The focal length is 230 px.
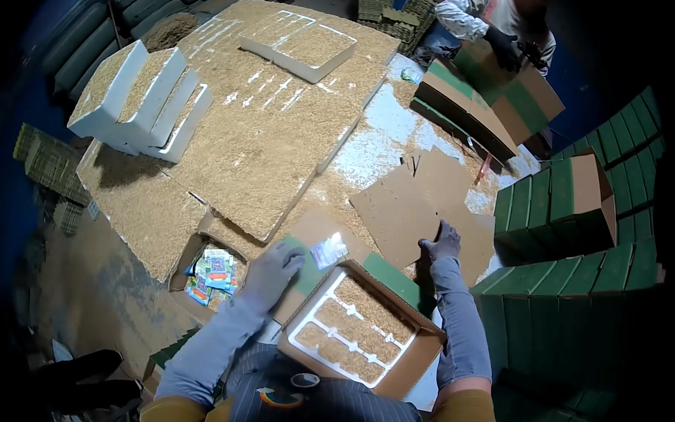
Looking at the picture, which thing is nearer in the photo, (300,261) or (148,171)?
(300,261)

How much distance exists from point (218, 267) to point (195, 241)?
0.268ft

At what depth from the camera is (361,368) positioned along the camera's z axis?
39.3 cm

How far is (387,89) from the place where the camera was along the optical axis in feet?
2.461

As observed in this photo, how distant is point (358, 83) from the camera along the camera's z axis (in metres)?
0.661

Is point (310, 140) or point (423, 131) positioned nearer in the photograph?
point (310, 140)

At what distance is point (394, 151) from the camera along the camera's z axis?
692mm

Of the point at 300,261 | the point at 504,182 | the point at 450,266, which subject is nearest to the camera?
the point at 300,261

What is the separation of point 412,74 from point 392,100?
19.4 cm

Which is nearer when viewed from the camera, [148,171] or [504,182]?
[148,171]

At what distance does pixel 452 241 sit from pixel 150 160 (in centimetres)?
87.4

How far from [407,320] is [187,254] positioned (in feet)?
1.687

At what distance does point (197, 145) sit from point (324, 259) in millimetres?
469

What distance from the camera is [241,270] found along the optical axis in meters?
0.489

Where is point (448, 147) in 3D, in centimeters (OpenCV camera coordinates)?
(40.0, -22.4, 72.5)

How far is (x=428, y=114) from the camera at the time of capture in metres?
0.734

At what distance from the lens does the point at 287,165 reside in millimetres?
554

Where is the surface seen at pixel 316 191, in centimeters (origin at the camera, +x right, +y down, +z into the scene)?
(-5.6, -5.5, 62.4)

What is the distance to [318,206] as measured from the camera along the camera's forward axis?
1.995 feet

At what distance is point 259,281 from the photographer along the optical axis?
0.343 metres

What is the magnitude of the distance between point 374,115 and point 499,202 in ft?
1.788

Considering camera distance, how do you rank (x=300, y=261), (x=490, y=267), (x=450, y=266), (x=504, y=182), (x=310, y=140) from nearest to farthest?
(x=300, y=261), (x=450, y=266), (x=310, y=140), (x=490, y=267), (x=504, y=182)

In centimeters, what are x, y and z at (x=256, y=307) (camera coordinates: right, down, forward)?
(-12.6, 15.3, 32.2)
